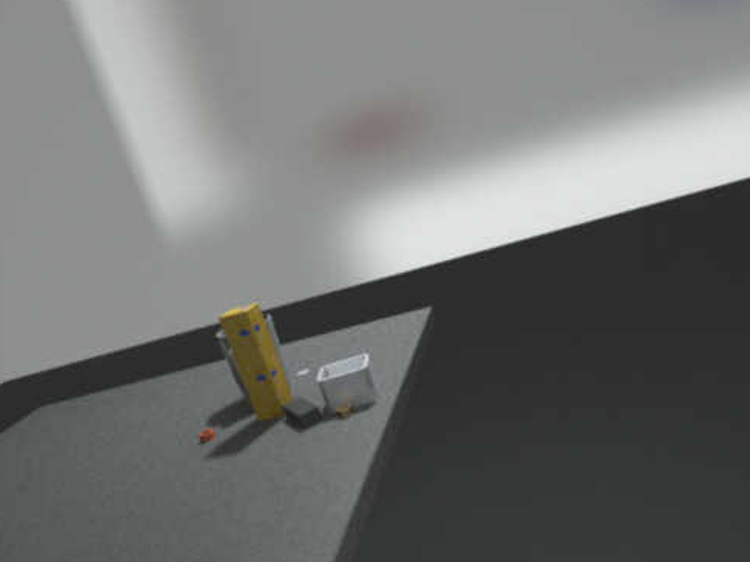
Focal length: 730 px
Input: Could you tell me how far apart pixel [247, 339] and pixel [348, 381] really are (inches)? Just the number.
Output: 6.1
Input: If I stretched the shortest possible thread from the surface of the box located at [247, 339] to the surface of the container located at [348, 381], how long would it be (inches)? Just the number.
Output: 2.3
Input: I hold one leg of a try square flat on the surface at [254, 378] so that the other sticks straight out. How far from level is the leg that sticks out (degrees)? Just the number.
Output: 0
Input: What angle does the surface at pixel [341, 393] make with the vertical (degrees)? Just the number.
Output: 0
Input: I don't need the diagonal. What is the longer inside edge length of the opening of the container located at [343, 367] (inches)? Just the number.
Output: 2.4
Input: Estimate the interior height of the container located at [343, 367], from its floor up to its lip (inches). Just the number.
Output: 1.7
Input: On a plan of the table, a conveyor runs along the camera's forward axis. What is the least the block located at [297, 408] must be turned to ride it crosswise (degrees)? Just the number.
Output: 63
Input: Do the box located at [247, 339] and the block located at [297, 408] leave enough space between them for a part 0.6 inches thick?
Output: no
